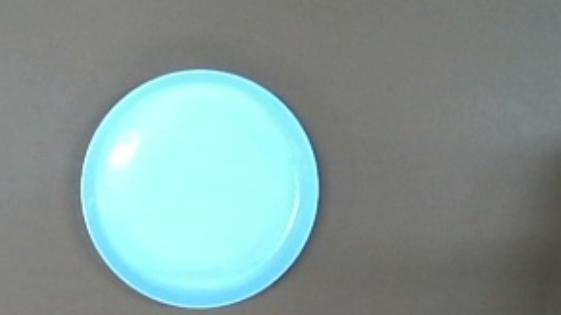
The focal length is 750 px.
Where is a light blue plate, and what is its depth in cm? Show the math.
Position in the image: (198, 175)
Edges: (116, 106), (283, 273)
Apparent span = √((283 − 116)² + (273 − 106)²) = 236 px
Actual span ≈ 18.6 cm
Depth = focal length × actual span / apparent span = 750 × 18.6 / 236 = 59.1 cm
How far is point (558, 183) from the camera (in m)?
0.59
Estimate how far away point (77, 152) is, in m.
0.60
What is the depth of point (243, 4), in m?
0.58
